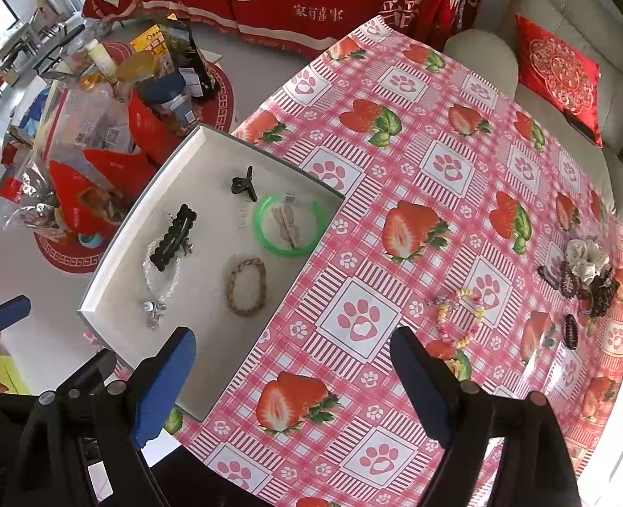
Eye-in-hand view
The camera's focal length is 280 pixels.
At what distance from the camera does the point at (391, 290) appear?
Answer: 11.9 inches
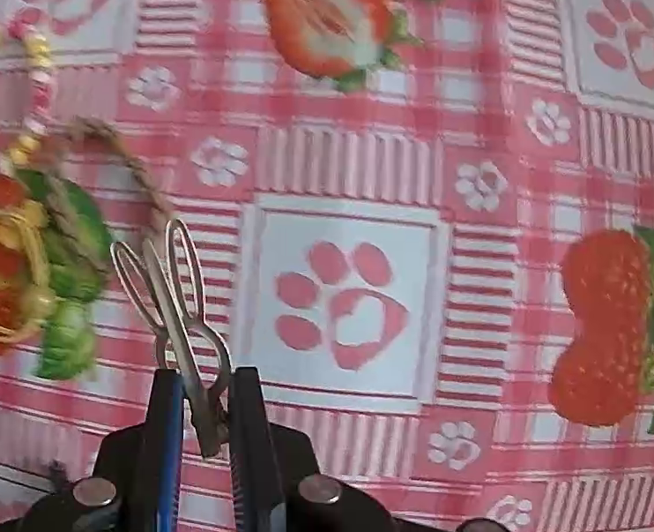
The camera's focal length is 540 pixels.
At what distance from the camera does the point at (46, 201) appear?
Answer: 7.6 inches
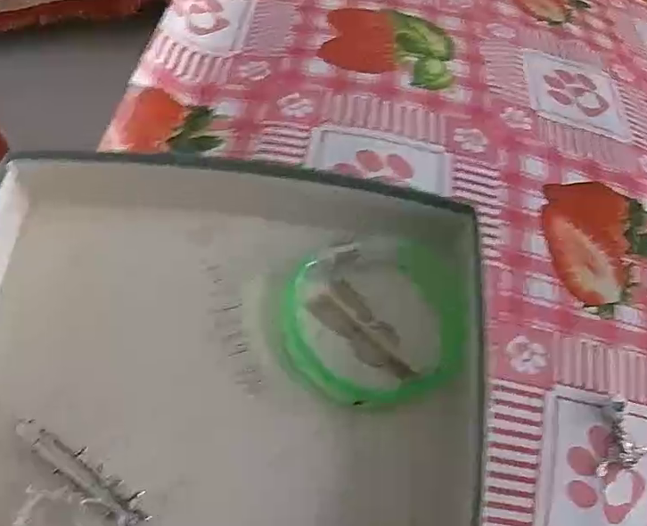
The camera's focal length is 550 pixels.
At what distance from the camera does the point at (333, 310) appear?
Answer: 9.3 inches
